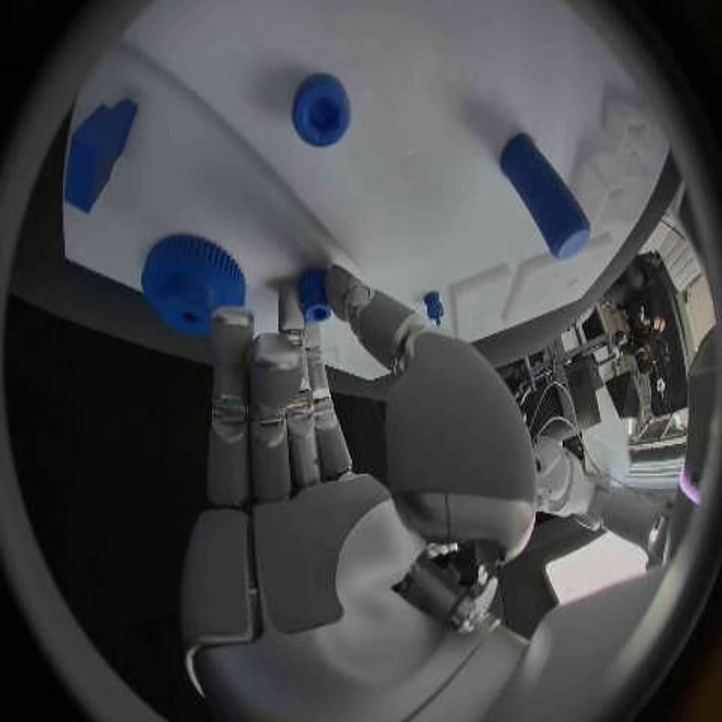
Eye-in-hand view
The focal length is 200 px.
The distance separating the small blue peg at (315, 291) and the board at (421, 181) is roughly 70 mm.
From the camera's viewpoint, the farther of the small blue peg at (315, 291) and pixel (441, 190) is the small blue peg at (315, 291).
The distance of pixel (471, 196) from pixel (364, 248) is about 56 mm.
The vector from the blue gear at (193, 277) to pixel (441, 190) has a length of 119 mm.
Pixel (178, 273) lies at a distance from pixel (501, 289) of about 229 mm.
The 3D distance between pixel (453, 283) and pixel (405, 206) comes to 89 mm.
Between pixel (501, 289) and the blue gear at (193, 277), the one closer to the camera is the blue gear at (193, 277).
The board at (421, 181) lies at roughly 66 mm from the camera.
